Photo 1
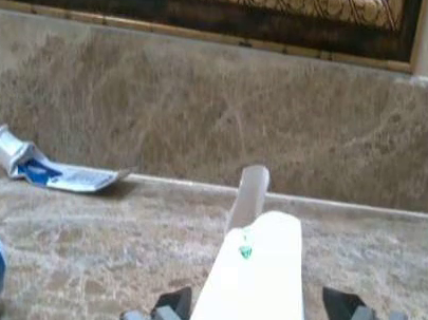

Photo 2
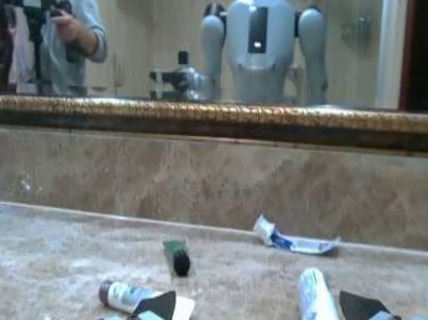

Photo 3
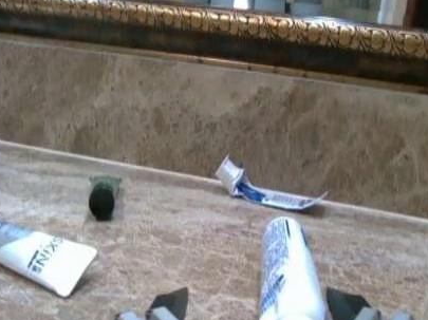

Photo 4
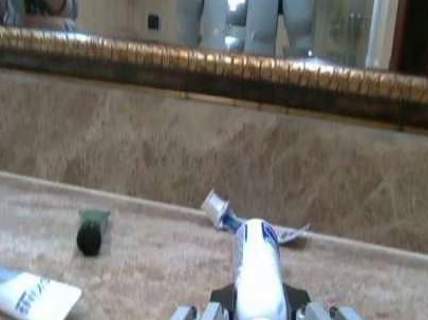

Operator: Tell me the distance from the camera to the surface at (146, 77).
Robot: 52.4 cm
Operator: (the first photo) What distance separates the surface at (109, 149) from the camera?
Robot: 40.9 cm
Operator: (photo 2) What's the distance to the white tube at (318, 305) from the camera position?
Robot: 33.7 cm
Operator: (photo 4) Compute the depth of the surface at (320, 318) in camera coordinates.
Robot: 15.3 cm
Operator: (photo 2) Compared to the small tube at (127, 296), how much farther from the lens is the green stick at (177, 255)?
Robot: 8.9 cm
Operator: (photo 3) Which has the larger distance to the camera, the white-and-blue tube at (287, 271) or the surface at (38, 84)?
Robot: The surface at (38, 84)
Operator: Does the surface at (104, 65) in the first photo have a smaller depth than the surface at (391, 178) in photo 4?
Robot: Yes
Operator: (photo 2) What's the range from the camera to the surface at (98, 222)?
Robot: 68.5 cm
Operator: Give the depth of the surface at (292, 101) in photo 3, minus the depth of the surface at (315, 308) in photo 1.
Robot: 21.8 cm
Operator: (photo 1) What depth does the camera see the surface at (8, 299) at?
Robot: 21.8 cm
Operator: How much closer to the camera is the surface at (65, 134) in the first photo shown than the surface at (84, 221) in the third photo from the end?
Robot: 27.6 cm
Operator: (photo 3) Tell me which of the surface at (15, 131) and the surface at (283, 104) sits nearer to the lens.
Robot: The surface at (283, 104)
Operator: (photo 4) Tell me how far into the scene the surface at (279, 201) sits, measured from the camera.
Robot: 49.1 cm
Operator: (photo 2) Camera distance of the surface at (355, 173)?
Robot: 58.0 cm
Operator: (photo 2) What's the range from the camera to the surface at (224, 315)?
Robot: 39.7 cm
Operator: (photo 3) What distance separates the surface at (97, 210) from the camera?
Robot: 34.2 cm
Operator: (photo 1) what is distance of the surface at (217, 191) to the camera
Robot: 39.8 cm
